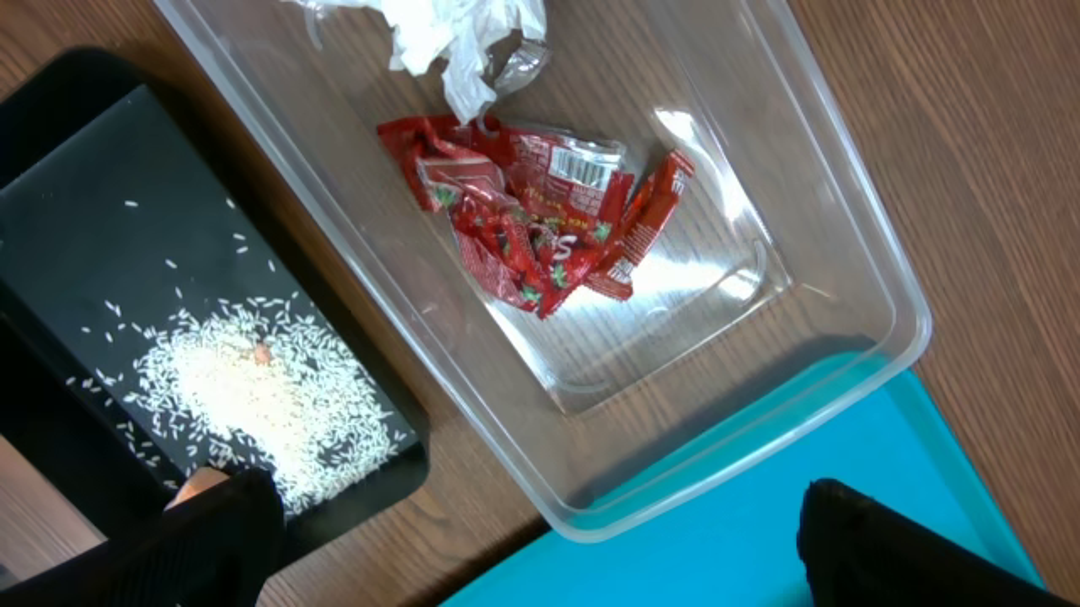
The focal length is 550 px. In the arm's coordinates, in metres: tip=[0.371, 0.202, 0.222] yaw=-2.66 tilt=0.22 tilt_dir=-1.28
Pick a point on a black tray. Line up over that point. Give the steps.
Black tray: at (98, 152)
Spot straight below the gripper: (523, 277)
Offset right in the image ≈ -0.228 m
Offset up in the image ≈ 0.064 m
Image right, in the arm's axes = (cos(yaw), sin(yaw)) = (cos(-2.66), sin(-2.66)) = (-0.886, -0.463)
Image up, in the arm's axes = (-sin(yaw), cos(yaw)) = (0.463, -0.886)
Move = offset right × image right + offset up × image up = -0.228 × (-0.886, -0.463) + 0.064 × (0.463, -0.886) = (0.232, 0.049) m
Goal = tip + move = (0.371, 0.202) + (0.232, 0.049) = (0.603, 0.251) m
Distance to move = √(0.232² + 0.049²) = 0.237 m
Lined up to begin with (within 0.02 m)? 0.237 ≥ 0.02, so no
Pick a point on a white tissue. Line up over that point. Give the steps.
White tissue: at (444, 27)
Spot straight below the gripper: (523, 277)
Offset right in the image ≈ -0.035 m
Offset up in the image ≈ 0.116 m
Image right, in the arm's axes = (cos(yaw), sin(yaw)) = (cos(-2.66), sin(-2.66)) = (-0.886, -0.463)
Image up, in the arm's axes = (-sin(yaw), cos(yaw)) = (0.463, -0.886)
Move = offset right × image right + offset up × image up = -0.035 × (-0.886, -0.463) + 0.116 × (0.463, -0.886) = (0.085, -0.087) m
Goal = tip + move = (0.371, 0.202) + (0.085, -0.087) = (0.456, 0.115) m
Distance to move = √(0.085² + (-0.087)²) = 0.122 m
Lined up to begin with (within 0.02 m)? 0.122 ≥ 0.02, so no
